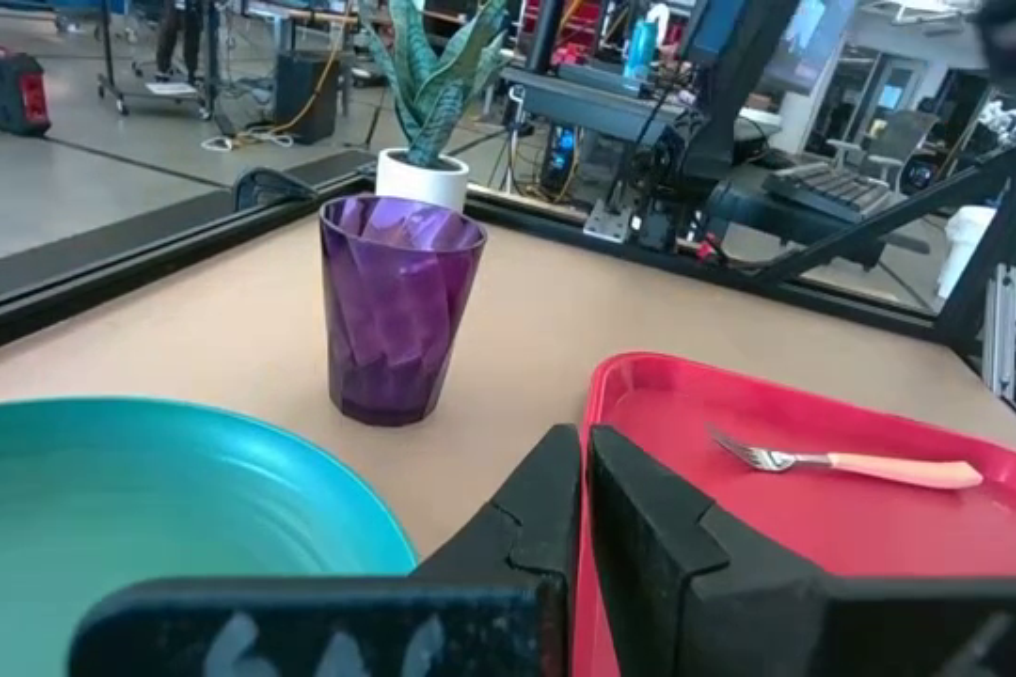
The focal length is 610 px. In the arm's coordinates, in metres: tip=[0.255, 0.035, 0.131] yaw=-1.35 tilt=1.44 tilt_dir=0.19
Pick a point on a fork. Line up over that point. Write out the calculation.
Fork: at (832, 463)
Spot straight below the gripper: below the picture
Gap right in the picture ≈ 0.237 m
Gap up in the picture ≈ 0.247 m
Picture right, in the arm's axes = (cos(yaw), sin(yaw)) = (cos(-1.35), sin(-1.35)) = (0.219, -0.976)
Picture up, in the arm's axes = (-sin(yaw), cos(yaw)) = (0.976, 0.219)
Move = gap right × picture right + gap up × picture up = 0.237 × (0.219, -0.976) + 0.247 × (0.976, 0.219) = (0.293, -0.177) m
Goal = tip + move = (0.255, 0.035) + (0.293, -0.177) = (0.548, -0.142) m
Distance to move = √(0.293² + (-0.177)²) = 0.342 m
Lined up before the move (within 0.02 m)? 0.342 ≥ 0.02, so no
